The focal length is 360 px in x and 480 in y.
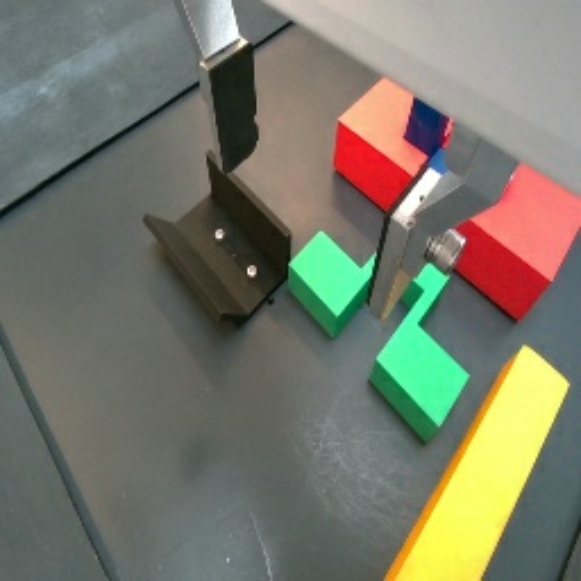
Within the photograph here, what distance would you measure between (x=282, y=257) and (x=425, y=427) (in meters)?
0.165

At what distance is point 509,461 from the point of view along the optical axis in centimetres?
24.4

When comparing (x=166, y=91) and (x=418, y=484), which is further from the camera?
(x=166, y=91)

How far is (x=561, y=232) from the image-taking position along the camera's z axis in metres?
0.310

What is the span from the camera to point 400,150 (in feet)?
1.174

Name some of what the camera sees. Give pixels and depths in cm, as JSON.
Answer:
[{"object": "yellow bar", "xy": [489, 477], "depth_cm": 24.0}, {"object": "large flat red board", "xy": [520, 239], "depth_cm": 30.8}, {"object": "dark L-shaped fixture", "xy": [221, 259], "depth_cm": 35.8}]

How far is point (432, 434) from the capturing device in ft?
0.899

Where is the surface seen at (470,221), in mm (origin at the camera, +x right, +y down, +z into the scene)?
(169, -47, 318)

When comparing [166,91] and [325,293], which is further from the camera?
[166,91]

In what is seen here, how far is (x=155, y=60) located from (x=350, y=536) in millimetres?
473

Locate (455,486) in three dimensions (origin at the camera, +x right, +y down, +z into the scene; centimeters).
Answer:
(11.6, 10.0, 23.8)

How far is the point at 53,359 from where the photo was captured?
1.044ft

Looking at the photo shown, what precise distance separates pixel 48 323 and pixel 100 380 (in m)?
0.076

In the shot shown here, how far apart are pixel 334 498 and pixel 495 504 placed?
10.9cm

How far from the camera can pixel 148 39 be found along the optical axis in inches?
18.12

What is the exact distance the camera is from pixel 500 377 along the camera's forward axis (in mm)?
293

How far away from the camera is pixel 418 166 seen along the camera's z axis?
348 millimetres

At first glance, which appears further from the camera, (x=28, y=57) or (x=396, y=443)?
(x=28, y=57)
